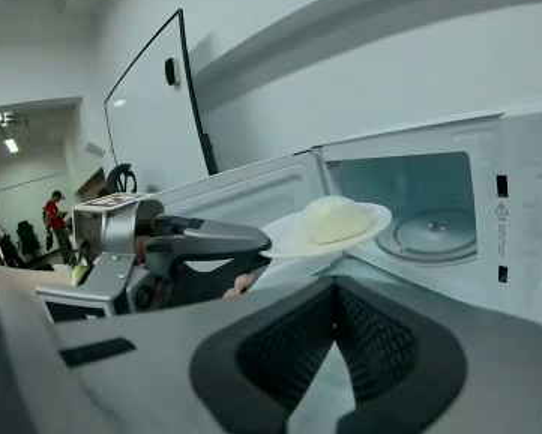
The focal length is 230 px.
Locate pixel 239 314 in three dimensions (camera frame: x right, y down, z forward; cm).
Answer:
(-1.2, 3.5, 8.3)

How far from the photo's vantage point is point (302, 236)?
0.242 meters

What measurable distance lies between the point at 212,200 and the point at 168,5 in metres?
1.417

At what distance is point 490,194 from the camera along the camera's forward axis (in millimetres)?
154

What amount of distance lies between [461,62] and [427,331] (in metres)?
0.872

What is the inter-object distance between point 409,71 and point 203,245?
826 mm

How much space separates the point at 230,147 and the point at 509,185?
1226 mm

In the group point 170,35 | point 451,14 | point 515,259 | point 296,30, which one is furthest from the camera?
point 170,35

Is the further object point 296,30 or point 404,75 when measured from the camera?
point 296,30

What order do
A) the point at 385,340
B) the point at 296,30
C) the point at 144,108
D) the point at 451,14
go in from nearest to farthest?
1. the point at 385,340
2. the point at 451,14
3. the point at 296,30
4. the point at 144,108

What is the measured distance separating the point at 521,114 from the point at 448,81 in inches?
27.67

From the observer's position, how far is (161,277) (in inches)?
7.90

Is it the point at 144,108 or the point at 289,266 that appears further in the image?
the point at 144,108

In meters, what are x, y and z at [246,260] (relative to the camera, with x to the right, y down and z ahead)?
(-0.023, 0.041, 0.226)

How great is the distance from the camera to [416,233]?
380mm

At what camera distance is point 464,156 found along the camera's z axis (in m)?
0.167

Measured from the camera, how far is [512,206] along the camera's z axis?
0.118 m

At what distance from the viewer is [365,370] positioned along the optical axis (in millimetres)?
86

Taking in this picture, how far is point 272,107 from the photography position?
963 mm

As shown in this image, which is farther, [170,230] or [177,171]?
[177,171]

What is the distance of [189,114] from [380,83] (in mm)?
772

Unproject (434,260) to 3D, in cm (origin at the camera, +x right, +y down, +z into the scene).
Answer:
(24.4, 8.1, 29.8)

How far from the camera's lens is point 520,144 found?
9.3cm
